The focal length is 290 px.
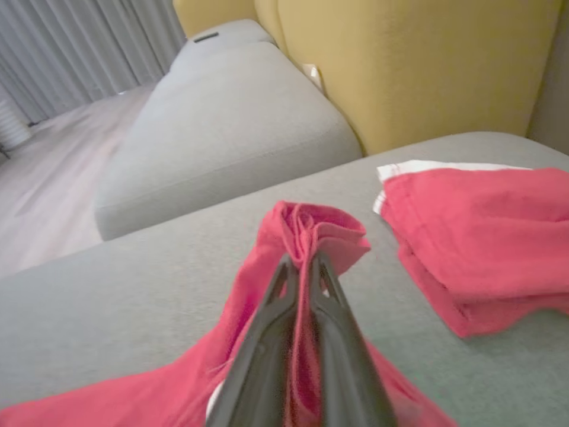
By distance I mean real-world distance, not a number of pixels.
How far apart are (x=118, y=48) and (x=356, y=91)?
11.823ft

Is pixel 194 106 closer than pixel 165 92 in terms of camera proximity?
Yes

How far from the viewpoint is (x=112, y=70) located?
3.33m

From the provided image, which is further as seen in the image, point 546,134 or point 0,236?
point 0,236

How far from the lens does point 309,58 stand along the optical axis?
3.036ft

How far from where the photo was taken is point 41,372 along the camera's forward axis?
24.2 cm

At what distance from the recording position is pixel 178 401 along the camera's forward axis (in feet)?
0.57

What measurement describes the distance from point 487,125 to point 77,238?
140.7 centimetres

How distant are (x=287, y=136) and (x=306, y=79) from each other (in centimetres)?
31.5

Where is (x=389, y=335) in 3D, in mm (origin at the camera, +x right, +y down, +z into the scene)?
(72, 84, 191)

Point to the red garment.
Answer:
(312, 228)

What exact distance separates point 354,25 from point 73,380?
0.59 metres

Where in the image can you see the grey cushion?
[70, 309]

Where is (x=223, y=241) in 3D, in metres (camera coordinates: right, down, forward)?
(-0.066, 0.030, 0.318)

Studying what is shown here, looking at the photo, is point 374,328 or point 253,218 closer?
point 374,328

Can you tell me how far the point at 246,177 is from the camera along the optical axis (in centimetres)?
56.4

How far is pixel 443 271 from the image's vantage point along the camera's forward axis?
17.3 centimetres

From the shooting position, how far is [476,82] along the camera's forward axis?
0.46 m

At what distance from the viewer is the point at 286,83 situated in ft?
2.58
